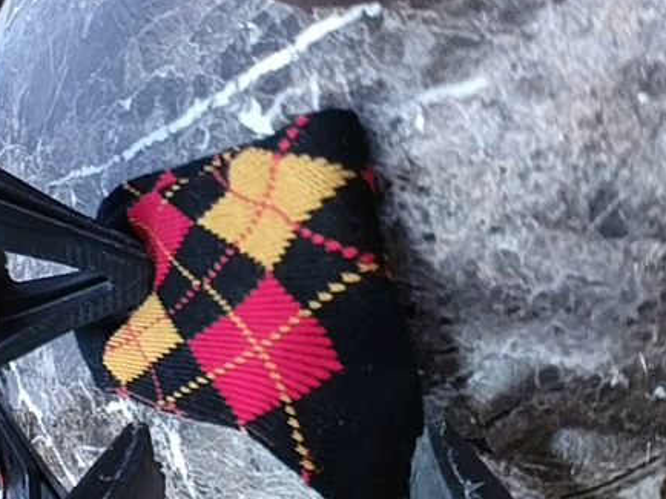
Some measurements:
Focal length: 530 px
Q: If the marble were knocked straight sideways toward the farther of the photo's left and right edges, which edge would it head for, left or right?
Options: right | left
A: left
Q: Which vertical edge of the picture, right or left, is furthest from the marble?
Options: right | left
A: left
